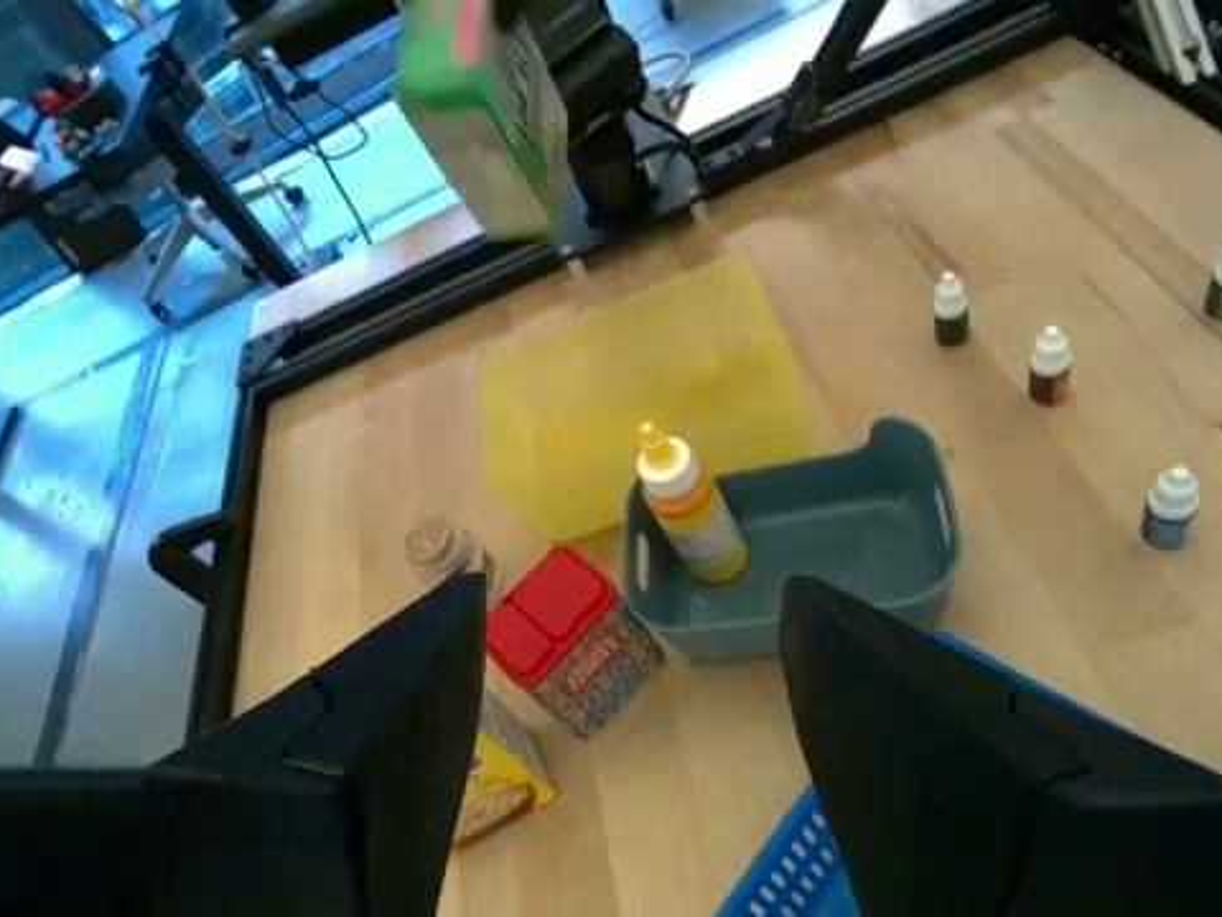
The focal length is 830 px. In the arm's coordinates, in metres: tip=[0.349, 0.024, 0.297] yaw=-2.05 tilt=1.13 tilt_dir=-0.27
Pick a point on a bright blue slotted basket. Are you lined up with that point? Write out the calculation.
Bright blue slotted basket: at (787, 877)
Going straight down, the gripper lands: below the picture
Error right in the picture ≈ -0.027 m
Error up in the picture ≈ 0.038 m
Picture right, in the arm's axes = (cos(yaw), sin(yaw)) = (cos(-2.05), sin(-2.05)) = (-0.461, -0.887)
Picture up, in the arm's axes = (-sin(yaw), cos(yaw)) = (0.887, -0.461)
Move = error right · picture right + error up · picture up = -0.027 · (-0.461, -0.887) + 0.038 · (0.887, -0.461) = (0.046, 0.006) m
Goal = tip + move = (0.349, 0.024) + (0.046, 0.006) = (0.395, 0.030) m
Length of the move = √(0.046² + 0.006²) = 0.046 m
Lined up (within 0.02 m)? 0.046 ≥ 0.02, so no
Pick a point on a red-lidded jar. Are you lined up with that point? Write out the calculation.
Red-lidded jar: at (574, 648)
Going straight down, the gripper lands: below the picture
Error right in the picture ≈ -0.101 m
Error up in the picture ≈ 0.137 m
Picture right, in the arm's axes = (cos(yaw), sin(yaw)) = (cos(-2.05), sin(-2.05)) = (-0.461, -0.887)
Picture up, in the arm's axes = (-sin(yaw), cos(yaw)) = (0.887, -0.461)
Move = error right · picture right + error up · picture up = -0.101 · (-0.461, -0.887) + 0.137 · (0.887, -0.461) = (0.168, 0.026) m
Goal = tip + move = (0.349, 0.024) + (0.168, 0.026) = (0.517, 0.050) m
Length of the move = √(0.168² + 0.026²) = 0.170 m
Lined up (within 0.02 m)? 0.170 ≥ 0.02, so no
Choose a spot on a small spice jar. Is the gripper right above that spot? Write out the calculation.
Small spice jar: at (441, 548)
Going straight down, the gripper lands: below the picture
Error right in the picture ≈ -0.188 m
Error up in the picture ≈ 0.227 m
Picture right, in the arm's axes = (cos(yaw), sin(yaw)) = (cos(-2.05), sin(-2.05)) = (-0.461, -0.887)
Picture up, in the arm's axes = (-sin(yaw), cos(yaw)) = (0.887, -0.461)
Move = error right · picture right + error up · picture up = -0.188 · (-0.461, -0.887) + 0.227 · (0.887, -0.461) = (0.288, 0.062) m
Goal = tip + move = (0.349, 0.024) + (0.288, 0.062) = (0.637, 0.086) m
Length of the move = √(0.288² + 0.062²) = 0.295 m
Lined up (within 0.02 m)? 0.295 ≥ 0.02, so no
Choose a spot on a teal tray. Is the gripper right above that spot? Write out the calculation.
Teal tray: at (849, 523)
Going straight down, the gripper lands: below the picture
Error right in the picture ≈ 0.033 m
Error up in the picture ≈ 0.216 m
Picture right, in the arm's axes = (cos(yaw), sin(yaw)) = (cos(-2.05), sin(-2.05)) = (-0.461, -0.887)
Picture up, in the arm's axes = (-sin(yaw), cos(yaw)) = (0.887, -0.461)
Move = error right · picture right + error up · picture up = 0.033 · (-0.461, -0.887) + 0.216 · (0.887, -0.461) = (0.176, -0.129) m
Goal = tip + move = (0.349, 0.024) + (0.176, -0.129) = (0.525, -0.105) m
Length of the move = √(0.176² + (-0.129)²) = 0.218 m
Lined up (within 0.02 m)? 0.218 ≥ 0.02, so no
